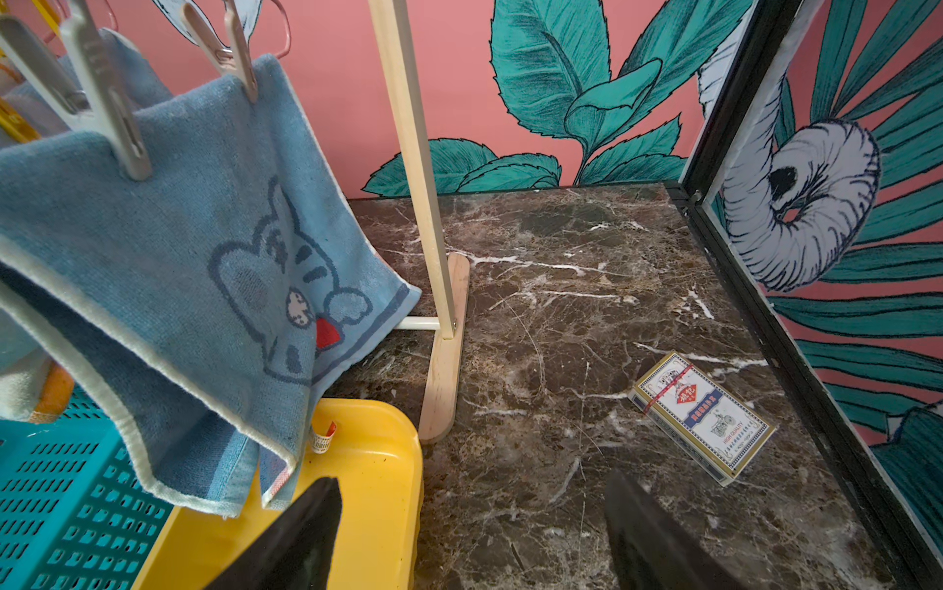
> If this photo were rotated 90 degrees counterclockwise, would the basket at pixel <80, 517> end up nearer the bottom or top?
bottom
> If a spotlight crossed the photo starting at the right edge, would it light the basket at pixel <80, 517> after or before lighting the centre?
after
